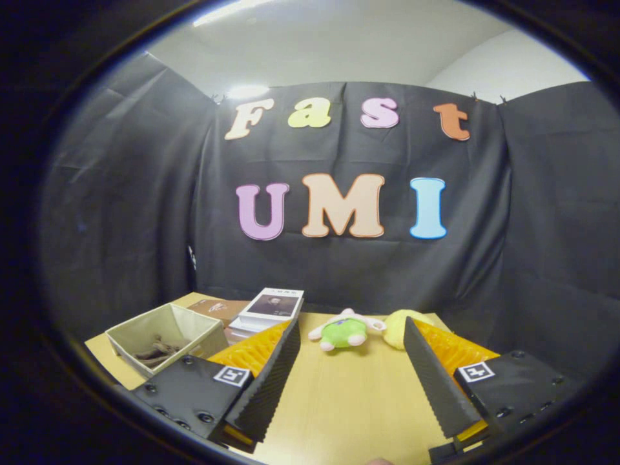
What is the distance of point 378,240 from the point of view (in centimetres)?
88.2

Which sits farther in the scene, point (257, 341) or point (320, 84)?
point (320, 84)

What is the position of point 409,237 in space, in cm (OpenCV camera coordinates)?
(42.9, 2.5, 84.3)

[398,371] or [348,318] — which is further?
[348,318]

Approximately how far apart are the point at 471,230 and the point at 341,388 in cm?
86.3

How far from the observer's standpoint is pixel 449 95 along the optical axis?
2.403 ft

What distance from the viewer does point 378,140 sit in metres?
0.86

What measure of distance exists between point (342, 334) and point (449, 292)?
2.088 ft

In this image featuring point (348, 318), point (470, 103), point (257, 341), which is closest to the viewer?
point (257, 341)

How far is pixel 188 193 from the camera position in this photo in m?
1.06

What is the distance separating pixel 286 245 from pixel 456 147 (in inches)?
39.17

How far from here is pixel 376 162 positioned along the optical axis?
2.842ft

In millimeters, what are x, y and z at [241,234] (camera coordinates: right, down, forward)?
(-360, 7, 1064)

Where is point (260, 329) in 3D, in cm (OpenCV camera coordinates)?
(-15.1, 30.0, 52.3)

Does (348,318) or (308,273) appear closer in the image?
(348,318)

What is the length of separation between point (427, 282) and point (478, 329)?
475 millimetres

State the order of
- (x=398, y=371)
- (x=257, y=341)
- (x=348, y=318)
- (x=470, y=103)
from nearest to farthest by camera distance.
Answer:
(x=257, y=341)
(x=398, y=371)
(x=348, y=318)
(x=470, y=103)

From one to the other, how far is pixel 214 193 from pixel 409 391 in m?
1.27

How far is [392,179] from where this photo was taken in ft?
2.80

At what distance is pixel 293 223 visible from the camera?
98.3 centimetres

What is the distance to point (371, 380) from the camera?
36.3 centimetres

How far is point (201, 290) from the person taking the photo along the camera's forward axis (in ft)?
3.73

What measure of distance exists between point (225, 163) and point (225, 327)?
94.9 cm
